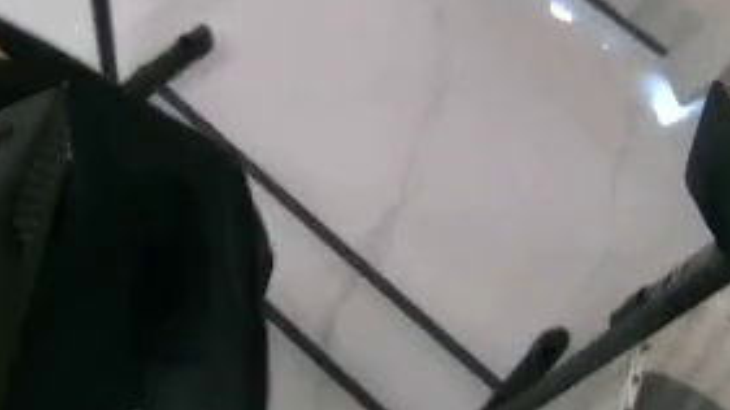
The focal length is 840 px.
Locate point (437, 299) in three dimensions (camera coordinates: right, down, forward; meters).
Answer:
(0.104, 0.136, 1.255)

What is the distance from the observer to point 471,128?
4.580ft

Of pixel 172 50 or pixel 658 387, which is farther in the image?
pixel 172 50

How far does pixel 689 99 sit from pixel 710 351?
0.680 metres

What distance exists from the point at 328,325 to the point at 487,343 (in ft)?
0.754

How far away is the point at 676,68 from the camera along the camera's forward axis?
57.59 inches

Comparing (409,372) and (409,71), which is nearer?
(409,372)

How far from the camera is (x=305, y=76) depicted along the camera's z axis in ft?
4.521

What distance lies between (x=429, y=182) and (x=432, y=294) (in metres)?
0.184

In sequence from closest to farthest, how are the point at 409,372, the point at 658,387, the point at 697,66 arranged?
the point at 658,387
the point at 409,372
the point at 697,66

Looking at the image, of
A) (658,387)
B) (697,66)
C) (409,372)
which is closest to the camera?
(658,387)

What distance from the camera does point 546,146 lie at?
1.408 meters

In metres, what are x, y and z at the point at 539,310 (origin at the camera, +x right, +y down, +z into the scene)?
(0.254, 0.153, 1.278)

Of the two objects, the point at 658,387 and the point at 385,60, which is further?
the point at 385,60

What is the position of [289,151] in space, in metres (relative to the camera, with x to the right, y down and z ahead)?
(-0.119, -0.084, 1.310)

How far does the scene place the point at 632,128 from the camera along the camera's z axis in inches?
57.34

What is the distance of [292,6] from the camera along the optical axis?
1.437 meters

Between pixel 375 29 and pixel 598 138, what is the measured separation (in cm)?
42.1

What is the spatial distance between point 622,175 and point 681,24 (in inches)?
11.61

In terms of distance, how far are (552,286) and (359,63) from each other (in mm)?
474

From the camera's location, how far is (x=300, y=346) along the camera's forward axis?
3.873ft

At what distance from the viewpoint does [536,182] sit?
4.505 ft

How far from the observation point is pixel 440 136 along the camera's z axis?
1380mm
